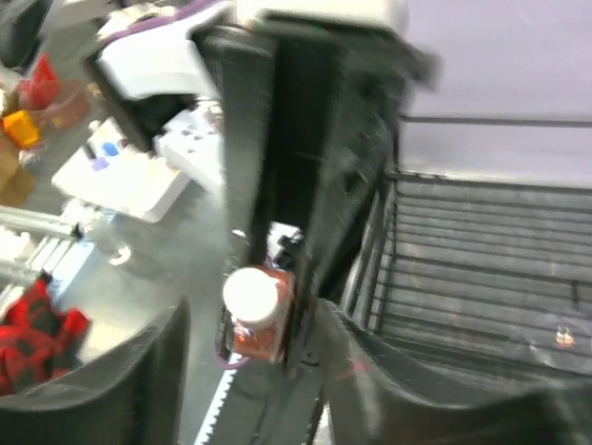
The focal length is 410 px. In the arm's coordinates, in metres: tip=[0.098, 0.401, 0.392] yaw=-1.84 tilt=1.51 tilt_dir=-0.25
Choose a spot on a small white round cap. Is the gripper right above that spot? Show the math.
Small white round cap: at (251, 290)
Going straight down, the gripper lands at: (254, 311)
Offset right in the image: about 0.001 m
Offset up in the image: about 0.003 m
Image right, in the arm's axes = (cos(yaw), sin(yaw)) = (cos(-1.84), sin(-1.84)) = (-0.266, -0.964)
Image up, in the arm's axes = (-sin(yaw), cos(yaw)) = (0.964, -0.266)
Move = offset right * image right + offset up * image up = 0.001 * (-0.266, -0.964) + 0.003 * (0.964, -0.266) = (0.003, -0.002) m
New position = tip + move = (0.098, 0.401) + (0.003, -0.002) = (0.101, 0.399) m
Distance to move = sqrt(0.003^2 + (-0.002)^2) = 0.004 m
Lined up (within 0.02 m)? 0.004 < 0.02, so yes
